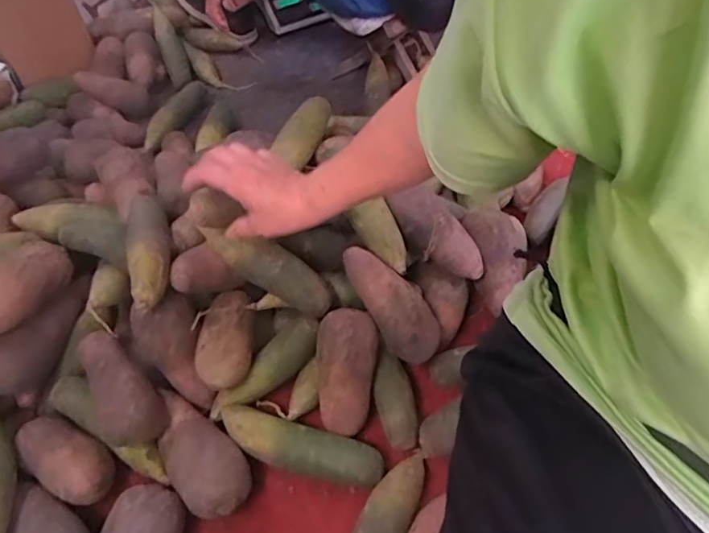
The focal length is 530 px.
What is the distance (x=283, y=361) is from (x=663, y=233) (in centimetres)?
53.0

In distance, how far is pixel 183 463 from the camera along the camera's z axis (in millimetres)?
598

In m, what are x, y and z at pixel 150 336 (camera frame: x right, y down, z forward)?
(-0.247, 0.084, 0.645)

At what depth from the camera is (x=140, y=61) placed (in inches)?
46.22

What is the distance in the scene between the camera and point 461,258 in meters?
0.704

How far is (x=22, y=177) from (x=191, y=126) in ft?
1.160

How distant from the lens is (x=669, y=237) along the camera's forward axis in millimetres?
200

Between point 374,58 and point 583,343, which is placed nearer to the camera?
point 583,343

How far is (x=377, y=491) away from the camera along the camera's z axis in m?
0.596

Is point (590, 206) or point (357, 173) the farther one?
point (357, 173)

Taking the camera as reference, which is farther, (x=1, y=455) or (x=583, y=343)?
(x=1, y=455)

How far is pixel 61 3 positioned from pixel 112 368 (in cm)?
103.4

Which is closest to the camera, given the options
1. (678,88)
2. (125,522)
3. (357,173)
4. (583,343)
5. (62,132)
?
(678,88)

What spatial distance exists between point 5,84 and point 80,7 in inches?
16.75

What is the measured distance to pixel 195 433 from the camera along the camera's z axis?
64.0 cm

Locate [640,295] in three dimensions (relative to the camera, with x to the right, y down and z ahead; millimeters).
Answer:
(114, 11, 213)

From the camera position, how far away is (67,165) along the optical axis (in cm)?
96.0

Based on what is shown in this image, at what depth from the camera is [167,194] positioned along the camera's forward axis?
0.766 m

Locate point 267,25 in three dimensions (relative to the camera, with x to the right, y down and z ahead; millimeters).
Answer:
(-220, -609, 1350)

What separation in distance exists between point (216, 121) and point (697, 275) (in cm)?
99.2

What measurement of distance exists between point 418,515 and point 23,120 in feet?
3.333

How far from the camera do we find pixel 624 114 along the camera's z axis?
19.5 cm

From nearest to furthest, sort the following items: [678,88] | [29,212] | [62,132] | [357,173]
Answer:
[678,88], [357,173], [29,212], [62,132]
